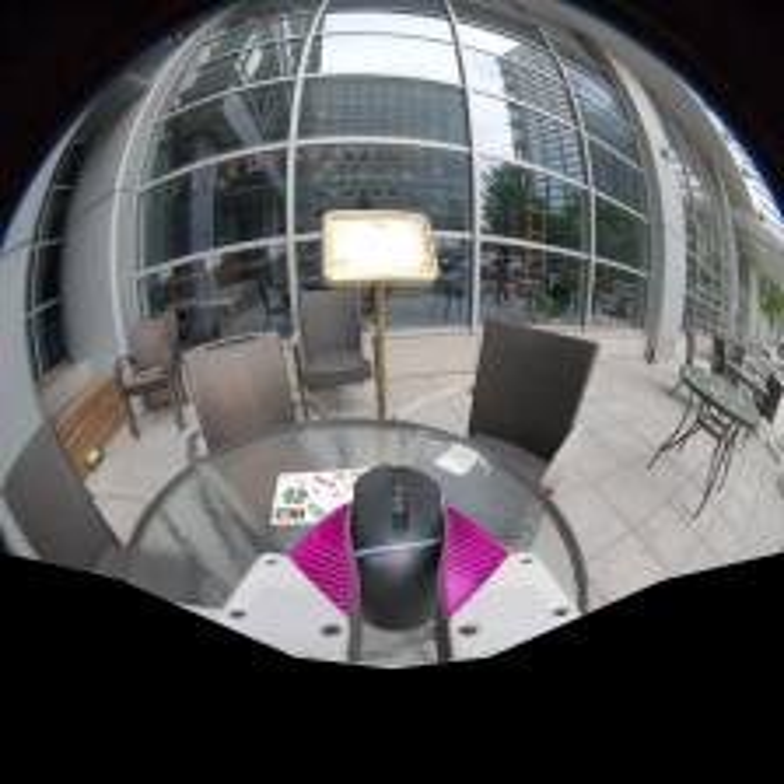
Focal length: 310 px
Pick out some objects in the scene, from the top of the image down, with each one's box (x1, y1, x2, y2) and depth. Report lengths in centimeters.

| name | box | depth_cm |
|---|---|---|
| gold sign stand | [322, 210, 441, 420] | 109.0 |
| brown wicker chair | [294, 290, 371, 388] | 257.6 |
| brown wicker chair | [116, 312, 186, 438] | 232.3 |
| brown wicker chair | [396, 318, 598, 494] | 119.5 |
| brown wicker chair | [186, 332, 322, 462] | 133.1 |
| round metal patio table | [130, 420, 588, 662] | 50.0 |

